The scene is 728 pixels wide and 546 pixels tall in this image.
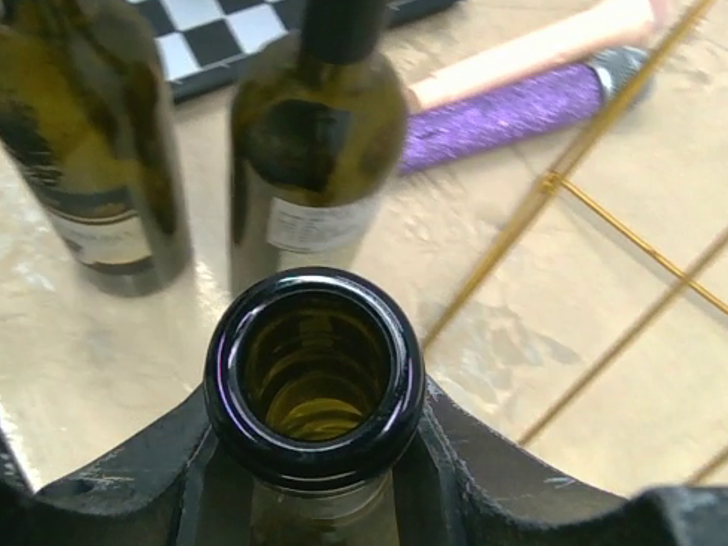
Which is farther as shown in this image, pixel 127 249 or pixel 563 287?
pixel 563 287

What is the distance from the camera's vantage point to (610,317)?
46.6 centimetres

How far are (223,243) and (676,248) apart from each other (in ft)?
1.10

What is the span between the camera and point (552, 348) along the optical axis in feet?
1.47

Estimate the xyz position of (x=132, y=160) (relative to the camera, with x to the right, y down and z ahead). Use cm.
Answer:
(-9.6, -4.7, 26.4)

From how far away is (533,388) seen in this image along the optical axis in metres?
0.44

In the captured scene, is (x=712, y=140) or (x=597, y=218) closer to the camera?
(x=597, y=218)

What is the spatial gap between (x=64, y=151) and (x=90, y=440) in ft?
0.66

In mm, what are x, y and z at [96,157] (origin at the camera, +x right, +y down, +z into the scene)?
(-105, -45, 249)

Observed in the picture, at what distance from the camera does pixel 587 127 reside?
521mm

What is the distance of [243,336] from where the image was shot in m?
0.09

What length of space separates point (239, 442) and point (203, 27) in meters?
0.44

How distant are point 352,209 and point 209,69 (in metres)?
0.24

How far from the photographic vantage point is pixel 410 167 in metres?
0.45

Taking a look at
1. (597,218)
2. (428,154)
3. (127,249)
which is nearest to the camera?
(127,249)

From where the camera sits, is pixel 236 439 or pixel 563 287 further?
pixel 563 287

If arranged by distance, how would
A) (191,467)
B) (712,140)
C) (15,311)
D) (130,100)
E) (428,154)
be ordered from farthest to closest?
(712,140)
(428,154)
(15,311)
(130,100)
(191,467)

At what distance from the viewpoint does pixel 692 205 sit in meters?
0.52

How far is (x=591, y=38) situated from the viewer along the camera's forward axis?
0.51 meters

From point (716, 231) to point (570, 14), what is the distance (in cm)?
21.8

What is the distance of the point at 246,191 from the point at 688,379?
0.35 metres

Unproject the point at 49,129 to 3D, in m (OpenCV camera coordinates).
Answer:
(-0.115, -0.053, 0.231)

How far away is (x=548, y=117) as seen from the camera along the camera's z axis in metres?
0.48
